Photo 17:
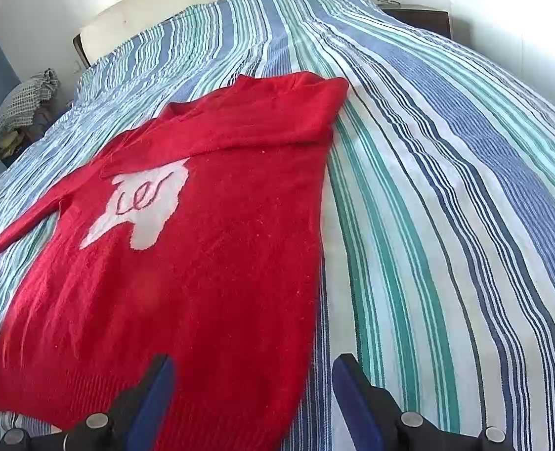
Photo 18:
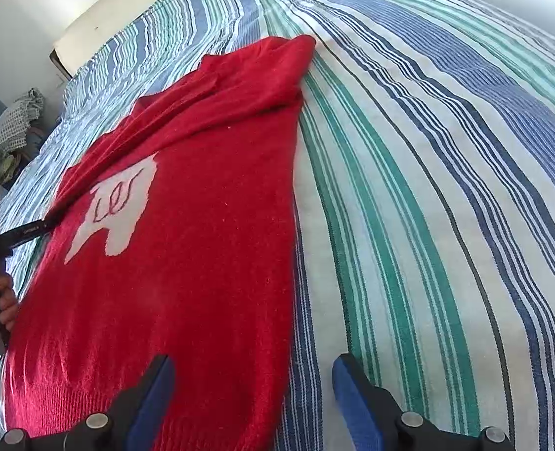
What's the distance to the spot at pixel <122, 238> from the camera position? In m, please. 0.221
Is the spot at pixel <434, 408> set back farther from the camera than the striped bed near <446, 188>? No.
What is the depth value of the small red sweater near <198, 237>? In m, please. 0.181
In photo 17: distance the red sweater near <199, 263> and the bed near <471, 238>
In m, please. 0.181
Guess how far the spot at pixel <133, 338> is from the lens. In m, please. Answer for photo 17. 0.170
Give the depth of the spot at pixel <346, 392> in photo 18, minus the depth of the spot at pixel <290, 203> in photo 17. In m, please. -0.132
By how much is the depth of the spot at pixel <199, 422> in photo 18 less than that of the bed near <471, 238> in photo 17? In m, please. 0.052
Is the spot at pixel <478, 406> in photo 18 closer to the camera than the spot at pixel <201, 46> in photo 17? Yes.
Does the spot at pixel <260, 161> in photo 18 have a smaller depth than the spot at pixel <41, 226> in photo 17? Yes.
